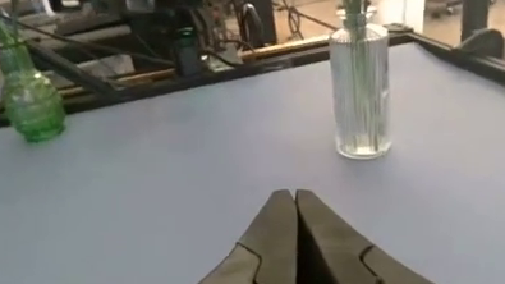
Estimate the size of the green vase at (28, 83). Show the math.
Real span: about 13.1 cm
Endpoints: (20, 44), (41, 141)
Span in the image = sqrt((41 - 20)^2 + (141 - 44)^2) = 99 px
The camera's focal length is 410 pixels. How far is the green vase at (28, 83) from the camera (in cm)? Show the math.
Distance from the camera = focal length * real span / span in the image = 410 * 13.1 / 99 = 54.3 cm
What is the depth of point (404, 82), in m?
0.541
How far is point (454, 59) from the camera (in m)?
0.569
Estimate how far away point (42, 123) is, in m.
0.553
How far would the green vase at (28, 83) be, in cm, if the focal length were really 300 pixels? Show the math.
Distance from the camera = focal length * real span / span in the image = 300 * 13.1 / 99 = 39.7 cm
